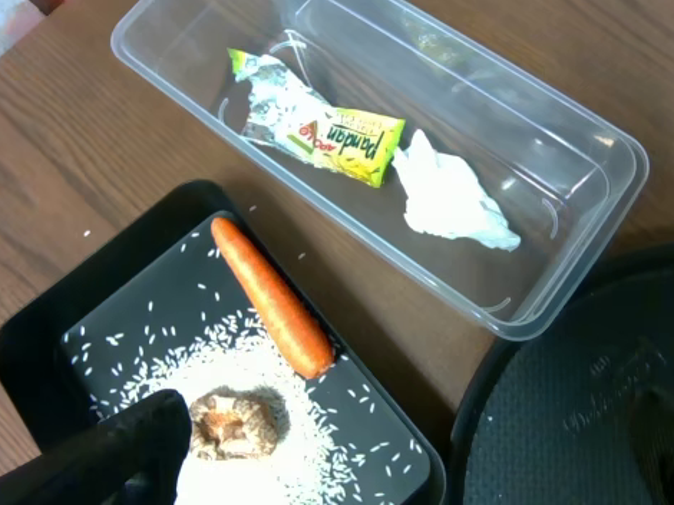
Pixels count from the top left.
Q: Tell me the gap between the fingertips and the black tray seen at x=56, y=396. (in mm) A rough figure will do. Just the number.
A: 342
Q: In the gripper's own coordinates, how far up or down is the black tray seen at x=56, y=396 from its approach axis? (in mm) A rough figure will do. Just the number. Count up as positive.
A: -164
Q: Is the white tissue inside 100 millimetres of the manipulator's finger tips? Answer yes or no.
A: No.
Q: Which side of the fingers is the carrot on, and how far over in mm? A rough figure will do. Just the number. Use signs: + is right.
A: -76
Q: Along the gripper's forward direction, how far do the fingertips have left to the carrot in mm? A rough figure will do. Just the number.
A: 181
